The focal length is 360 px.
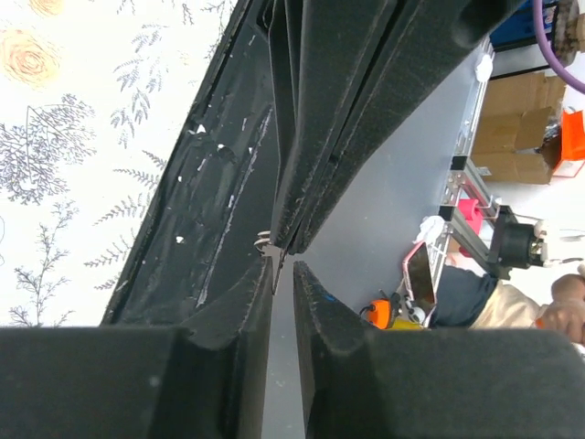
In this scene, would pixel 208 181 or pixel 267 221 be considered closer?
pixel 208 181

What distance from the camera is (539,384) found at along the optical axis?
0.030 m

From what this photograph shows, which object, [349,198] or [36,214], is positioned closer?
[36,214]

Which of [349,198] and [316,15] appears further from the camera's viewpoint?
[349,198]

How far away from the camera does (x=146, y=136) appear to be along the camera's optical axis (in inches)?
11.09

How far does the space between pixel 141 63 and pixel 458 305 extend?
84.9 cm

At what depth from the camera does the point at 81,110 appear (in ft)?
0.815

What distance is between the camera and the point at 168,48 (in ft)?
0.942

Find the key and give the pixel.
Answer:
(268, 245)

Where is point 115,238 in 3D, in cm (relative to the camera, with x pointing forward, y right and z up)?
(27.2, -12.9, -1.2)

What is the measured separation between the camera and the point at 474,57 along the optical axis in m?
0.731

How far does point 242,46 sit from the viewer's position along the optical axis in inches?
13.24

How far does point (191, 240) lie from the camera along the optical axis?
0.320 meters

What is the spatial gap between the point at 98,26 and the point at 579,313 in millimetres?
957

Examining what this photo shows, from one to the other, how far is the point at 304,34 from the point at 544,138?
210.2cm

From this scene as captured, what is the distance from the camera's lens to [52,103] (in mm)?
236

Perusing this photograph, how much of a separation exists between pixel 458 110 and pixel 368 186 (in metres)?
0.341

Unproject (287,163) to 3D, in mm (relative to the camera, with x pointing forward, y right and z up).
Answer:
(118, 1, 20)
